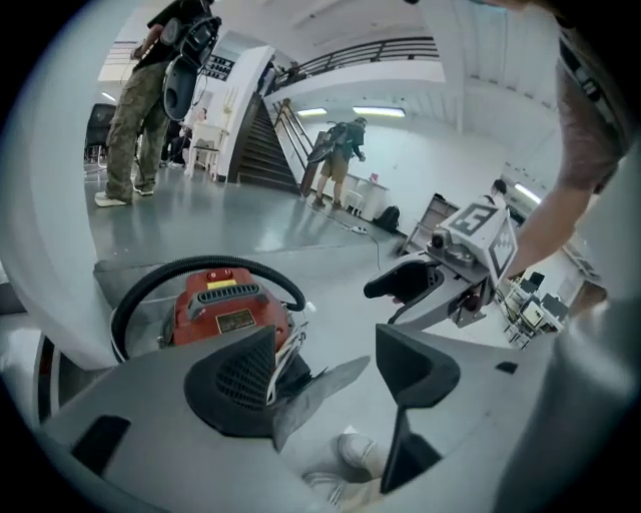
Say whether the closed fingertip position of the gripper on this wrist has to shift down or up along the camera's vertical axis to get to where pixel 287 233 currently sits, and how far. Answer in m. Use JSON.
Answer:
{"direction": "up", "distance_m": 0.196}

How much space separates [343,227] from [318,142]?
6.212 feet

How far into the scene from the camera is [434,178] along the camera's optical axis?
7.536 ft

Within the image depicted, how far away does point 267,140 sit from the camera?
2832 mm

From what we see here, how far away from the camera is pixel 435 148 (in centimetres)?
215.9

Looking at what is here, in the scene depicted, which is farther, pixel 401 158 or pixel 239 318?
pixel 401 158

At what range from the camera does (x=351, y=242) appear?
1.333 meters

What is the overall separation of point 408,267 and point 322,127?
5305 mm

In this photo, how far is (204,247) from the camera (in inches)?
21.72

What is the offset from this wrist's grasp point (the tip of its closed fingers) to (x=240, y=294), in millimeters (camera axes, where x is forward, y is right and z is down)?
(125, -150, 13)

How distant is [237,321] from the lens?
0.223 metres

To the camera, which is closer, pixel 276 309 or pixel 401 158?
pixel 276 309

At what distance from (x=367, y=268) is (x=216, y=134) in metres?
2.590

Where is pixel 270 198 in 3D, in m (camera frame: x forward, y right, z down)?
(1.702, -0.639, -0.678)

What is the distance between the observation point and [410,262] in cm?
19.5

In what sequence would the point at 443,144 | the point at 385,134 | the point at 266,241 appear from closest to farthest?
the point at 266,241 < the point at 443,144 < the point at 385,134

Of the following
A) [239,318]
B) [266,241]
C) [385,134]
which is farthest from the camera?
[385,134]

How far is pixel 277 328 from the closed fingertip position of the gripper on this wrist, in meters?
0.178

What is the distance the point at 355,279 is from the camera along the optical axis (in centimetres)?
84.2

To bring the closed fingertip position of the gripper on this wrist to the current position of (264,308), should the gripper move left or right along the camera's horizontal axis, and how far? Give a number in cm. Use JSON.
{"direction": "left", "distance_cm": 12.2}

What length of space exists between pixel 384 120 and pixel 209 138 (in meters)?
3.543

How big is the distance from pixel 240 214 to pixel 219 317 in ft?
3.172

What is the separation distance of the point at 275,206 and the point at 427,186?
2.752 meters

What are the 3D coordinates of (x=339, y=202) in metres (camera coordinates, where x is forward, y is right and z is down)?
(3.103, 0.320, -1.112)

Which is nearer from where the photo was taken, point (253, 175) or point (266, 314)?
point (266, 314)

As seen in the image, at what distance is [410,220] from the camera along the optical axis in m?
2.711

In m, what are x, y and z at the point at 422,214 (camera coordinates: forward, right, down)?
(2.544, 1.876, -0.769)
